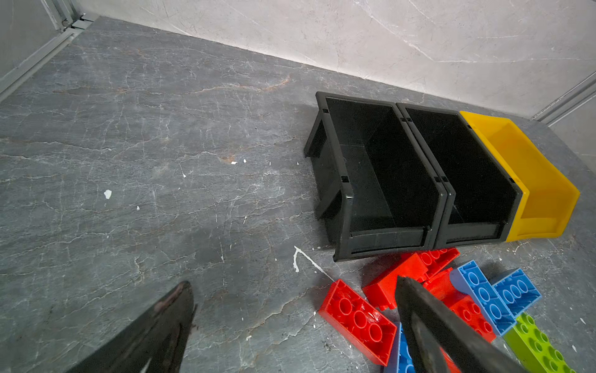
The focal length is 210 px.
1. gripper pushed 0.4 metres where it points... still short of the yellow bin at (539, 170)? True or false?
False
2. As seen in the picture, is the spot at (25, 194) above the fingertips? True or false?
True
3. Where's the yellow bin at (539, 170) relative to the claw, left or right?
Right
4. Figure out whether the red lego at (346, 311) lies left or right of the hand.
Right
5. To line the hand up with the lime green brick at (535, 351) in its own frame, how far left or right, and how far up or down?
0.252 metres right and 0.165 metres down
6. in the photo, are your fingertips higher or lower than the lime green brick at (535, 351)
Higher
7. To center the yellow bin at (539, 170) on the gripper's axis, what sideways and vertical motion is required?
0.374 metres right and 0.047 metres down
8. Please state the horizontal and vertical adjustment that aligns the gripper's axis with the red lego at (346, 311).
0.047 metres right and 0.102 metres down
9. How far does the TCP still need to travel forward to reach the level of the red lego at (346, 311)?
0.059 metres
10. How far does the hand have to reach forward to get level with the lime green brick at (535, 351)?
0.056 metres
